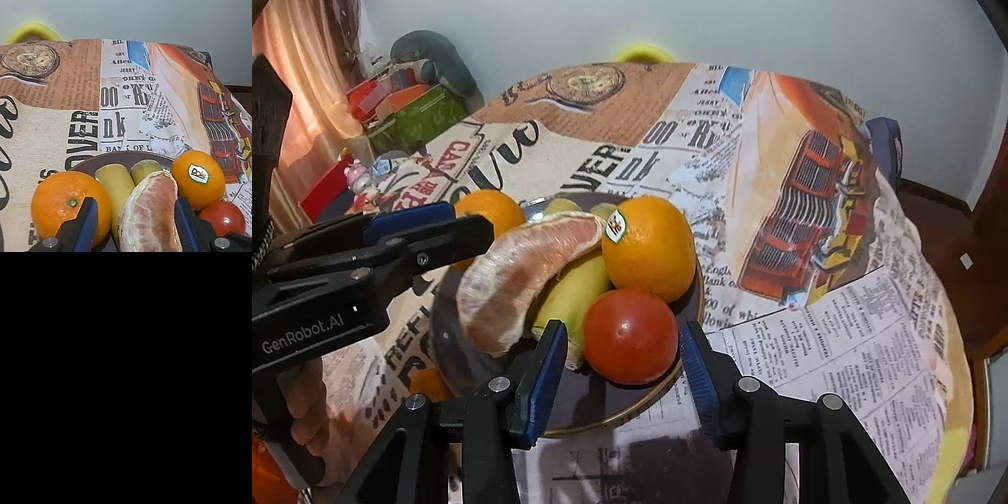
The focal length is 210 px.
- the depth at pixel (51, 55)?
- 43.3 cm
- So how far away from us is the pomelo wedge @ (153, 233) in this picture?
- 13.4 cm
- quick q: pixel (196, 43) farther from cam than pixel (146, 124)? Return a boolean.
- True
- What's the depth of pixel (43, 211) in this frame?
- 13.5 cm
- So how far is pixel (146, 59) from the pomelo wedge @ (153, 233)?
- 40.5 cm
